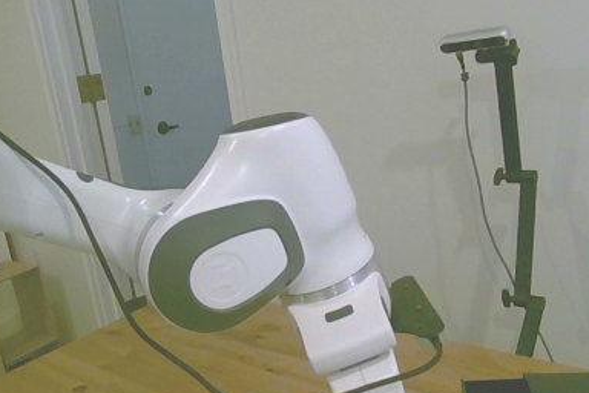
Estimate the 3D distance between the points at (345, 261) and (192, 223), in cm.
12.1
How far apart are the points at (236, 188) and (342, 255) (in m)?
0.096
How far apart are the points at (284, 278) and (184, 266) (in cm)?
7.1
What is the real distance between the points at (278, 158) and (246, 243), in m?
0.065
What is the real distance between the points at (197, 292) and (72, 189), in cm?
15.1
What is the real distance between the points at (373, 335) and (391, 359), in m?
0.024
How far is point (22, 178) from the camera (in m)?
0.452
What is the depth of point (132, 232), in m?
0.479
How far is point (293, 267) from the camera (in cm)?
42.3
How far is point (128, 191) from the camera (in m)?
0.508
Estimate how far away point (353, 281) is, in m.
0.454
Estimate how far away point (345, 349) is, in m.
0.419
